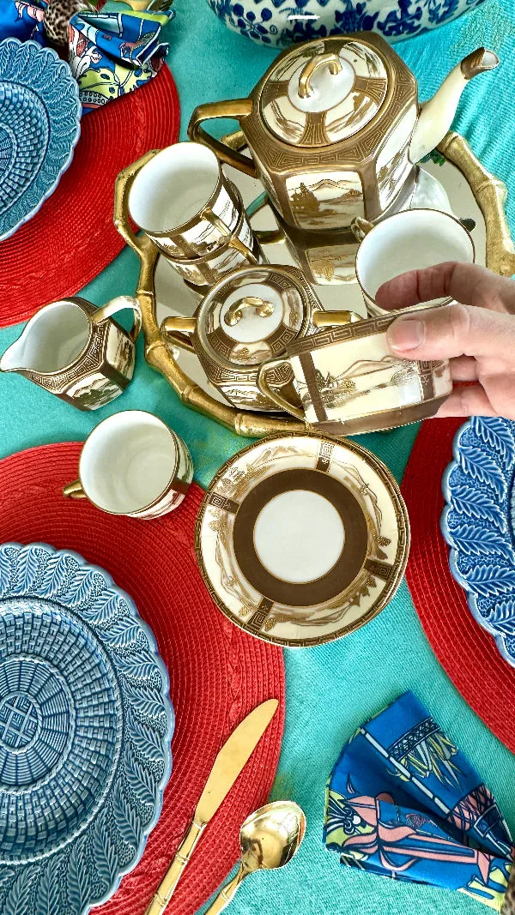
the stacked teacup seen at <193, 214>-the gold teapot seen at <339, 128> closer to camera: the gold teapot
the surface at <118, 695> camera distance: 52cm
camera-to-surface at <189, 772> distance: 52cm
